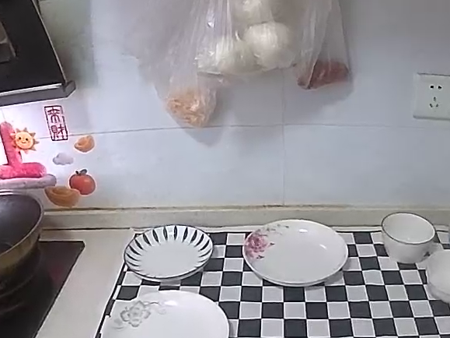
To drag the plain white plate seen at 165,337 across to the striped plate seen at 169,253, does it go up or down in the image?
up
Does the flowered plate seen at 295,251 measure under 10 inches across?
yes
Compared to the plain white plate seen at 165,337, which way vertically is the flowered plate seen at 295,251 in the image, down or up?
up
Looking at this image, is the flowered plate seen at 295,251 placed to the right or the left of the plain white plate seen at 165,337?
right
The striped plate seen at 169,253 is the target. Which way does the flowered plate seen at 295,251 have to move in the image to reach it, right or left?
left
